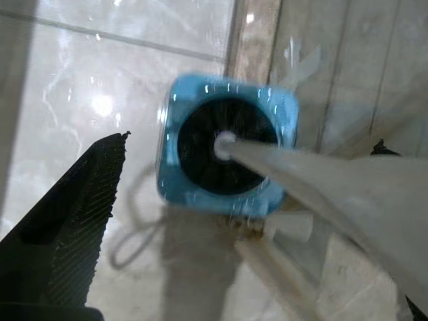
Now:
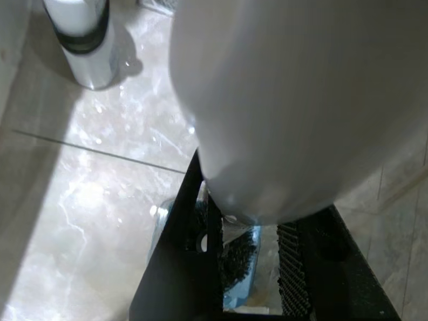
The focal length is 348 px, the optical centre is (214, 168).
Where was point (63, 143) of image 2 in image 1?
[35, 20]
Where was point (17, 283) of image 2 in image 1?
[9, 194]
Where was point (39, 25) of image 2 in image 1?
out of view
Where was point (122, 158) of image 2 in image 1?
[114, 38]
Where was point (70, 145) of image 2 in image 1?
[45, 23]
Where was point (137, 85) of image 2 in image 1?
out of view
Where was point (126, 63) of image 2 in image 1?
out of view
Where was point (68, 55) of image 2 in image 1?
out of view
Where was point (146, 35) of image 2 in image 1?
out of view
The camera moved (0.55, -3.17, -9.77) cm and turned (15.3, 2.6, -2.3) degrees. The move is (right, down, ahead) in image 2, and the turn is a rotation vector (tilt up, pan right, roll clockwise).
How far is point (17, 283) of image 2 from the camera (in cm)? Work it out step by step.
Same point in image 1: (9, 194)
Lens distortion: small
With the camera's turn undone = (9, 194) rotated by (-15.3, -2.6, 2.3) degrees = (-28, 284)
Shift in x = -28 − 17 = -45 px
Pixels from centre = -28 − 214 = -242 px
Depth = (focal length × move right − pixels from centre × move ahead) / shift = (348 × 0.55 − (-242) × (-9.77)) / (-45) = (191.4 − 2364.34) / (-45) = -2172.94 / (-45) = 48.3 cm
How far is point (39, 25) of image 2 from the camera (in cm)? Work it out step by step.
Same point in image 1: out of view, so can't triangulate
Depth ≈ 52.0 cm
